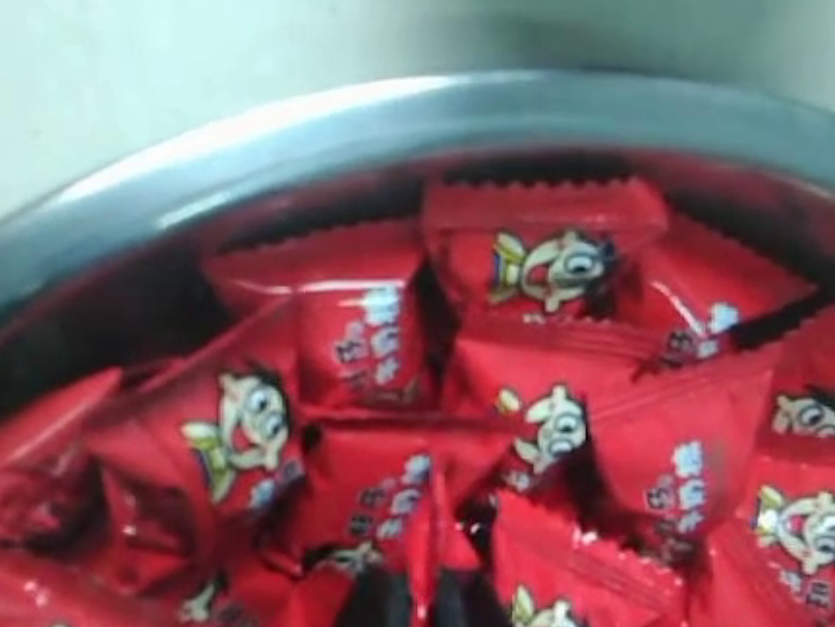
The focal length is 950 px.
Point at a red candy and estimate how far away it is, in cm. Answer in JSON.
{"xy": [538, 250], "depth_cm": 11.5}
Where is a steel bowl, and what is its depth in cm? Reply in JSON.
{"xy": [84, 281], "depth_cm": 9.2}
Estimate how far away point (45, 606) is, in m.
0.104
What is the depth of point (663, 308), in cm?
12.8
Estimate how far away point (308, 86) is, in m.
0.130
